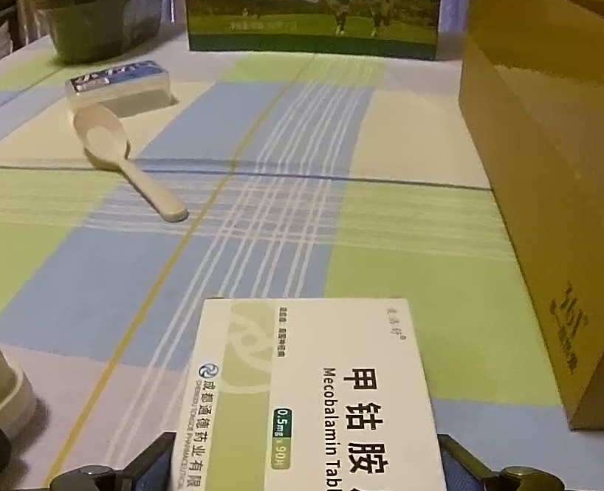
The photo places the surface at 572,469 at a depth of 16.3 centimetres.
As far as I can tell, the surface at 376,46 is 57.2 centimetres from the camera.
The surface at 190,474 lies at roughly 11.7 centimetres from the camera.
